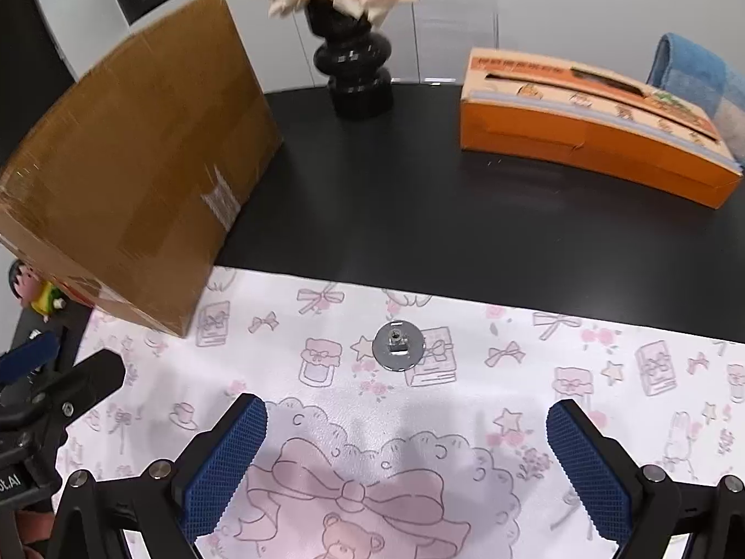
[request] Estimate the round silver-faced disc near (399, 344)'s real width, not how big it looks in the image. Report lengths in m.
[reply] 0.038 metres
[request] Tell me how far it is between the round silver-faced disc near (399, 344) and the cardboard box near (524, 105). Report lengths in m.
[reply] 0.245 metres
